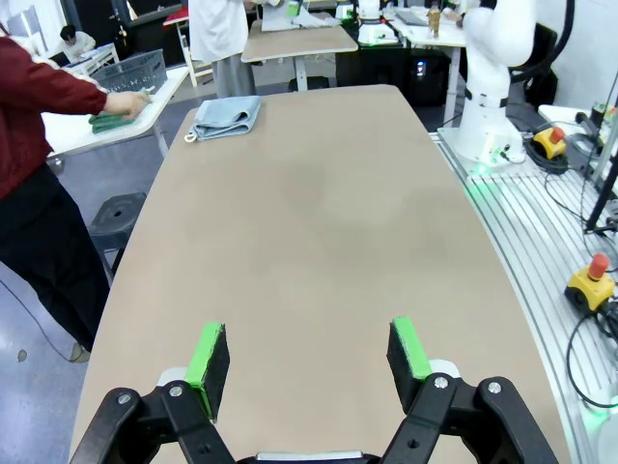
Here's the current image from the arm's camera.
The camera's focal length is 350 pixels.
which one closer to camera, the spot at pixel (266, 411) or the towel located at (226, 116)?
Answer:
The spot at pixel (266, 411).
The spot at pixel (167, 278) — depth? A rough figure will do.
Answer:
50 cm.
The spot at pixel (575, 237) or the spot at pixel (249, 284), farther from camera?
Answer:
The spot at pixel (575, 237).
what is distance of the spot at pixel (199, 429) to the camera
A rough figure will do.
Answer:
8 cm.
Estimate the real-world distance between the spot at pixel (575, 237) and the towel located at (226, 116). A rough figure will do.
Answer:
90 cm.
Identify whichever of the spot at pixel (208, 90) and the spot at pixel (434, 250) lies farther from the camera.
Answer:
The spot at pixel (208, 90).
